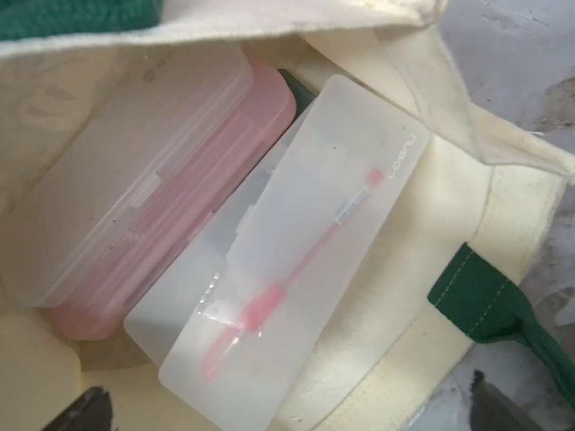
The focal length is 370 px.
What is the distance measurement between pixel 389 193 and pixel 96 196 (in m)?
0.189

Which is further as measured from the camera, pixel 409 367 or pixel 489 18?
pixel 489 18

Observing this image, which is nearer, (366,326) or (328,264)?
(328,264)

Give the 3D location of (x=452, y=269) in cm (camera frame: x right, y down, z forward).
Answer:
(9.4, 2.8, 21.0)

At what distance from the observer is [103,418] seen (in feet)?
0.314

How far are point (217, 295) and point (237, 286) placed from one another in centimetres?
1.2

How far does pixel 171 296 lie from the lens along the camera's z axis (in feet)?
0.772

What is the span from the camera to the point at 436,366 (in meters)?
0.212

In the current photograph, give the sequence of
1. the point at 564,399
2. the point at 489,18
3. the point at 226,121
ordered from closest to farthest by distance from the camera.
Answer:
1. the point at 564,399
2. the point at 226,121
3. the point at 489,18

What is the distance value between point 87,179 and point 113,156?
0.077 feet

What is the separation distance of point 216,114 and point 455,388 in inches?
8.22

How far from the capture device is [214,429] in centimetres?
21.2

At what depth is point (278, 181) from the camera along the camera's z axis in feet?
0.682

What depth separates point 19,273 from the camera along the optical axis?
0.249 m

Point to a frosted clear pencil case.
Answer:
(284, 258)

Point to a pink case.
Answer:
[160,177]

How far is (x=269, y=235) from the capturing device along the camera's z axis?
0.684ft

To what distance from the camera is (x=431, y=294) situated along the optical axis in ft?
0.711

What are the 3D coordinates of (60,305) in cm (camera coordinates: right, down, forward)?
(-15.1, 5.5, 24.8)
